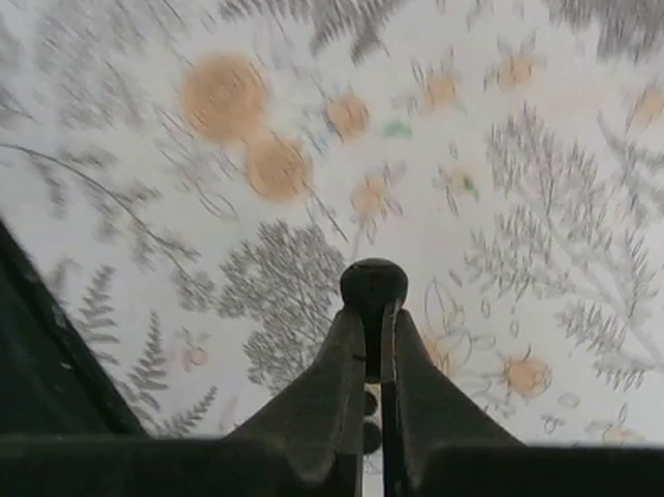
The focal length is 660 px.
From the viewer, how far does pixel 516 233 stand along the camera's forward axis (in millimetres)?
289

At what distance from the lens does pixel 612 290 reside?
0.284m

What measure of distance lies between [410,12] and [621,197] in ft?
0.412

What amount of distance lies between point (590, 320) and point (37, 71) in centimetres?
27.4

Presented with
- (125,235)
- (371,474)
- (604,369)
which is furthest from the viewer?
(125,235)

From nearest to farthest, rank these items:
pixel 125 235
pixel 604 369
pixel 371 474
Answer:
pixel 371 474 → pixel 604 369 → pixel 125 235

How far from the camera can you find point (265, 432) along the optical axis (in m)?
0.081

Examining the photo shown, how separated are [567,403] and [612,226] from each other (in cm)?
8.1

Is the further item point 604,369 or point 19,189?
point 19,189

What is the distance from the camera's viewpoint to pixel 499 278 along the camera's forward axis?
289 millimetres

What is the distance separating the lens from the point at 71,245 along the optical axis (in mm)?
308

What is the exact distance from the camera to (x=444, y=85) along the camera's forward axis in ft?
0.960

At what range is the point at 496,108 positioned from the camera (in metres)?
0.290

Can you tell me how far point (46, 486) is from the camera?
0.034 m

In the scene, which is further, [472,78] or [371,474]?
[472,78]

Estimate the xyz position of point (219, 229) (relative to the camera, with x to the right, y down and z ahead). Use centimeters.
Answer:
(-5.0, -0.8, 30.1)

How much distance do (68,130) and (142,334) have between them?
9.9cm

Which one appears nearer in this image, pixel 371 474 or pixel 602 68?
pixel 371 474

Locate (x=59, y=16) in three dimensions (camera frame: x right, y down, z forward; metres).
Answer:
(-0.124, -0.107, 0.310)

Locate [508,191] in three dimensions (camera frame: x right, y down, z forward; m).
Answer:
(0.079, -0.026, 0.289)

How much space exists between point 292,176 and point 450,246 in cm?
7.7

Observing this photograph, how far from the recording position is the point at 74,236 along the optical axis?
30.8cm

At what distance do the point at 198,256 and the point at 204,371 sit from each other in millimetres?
51
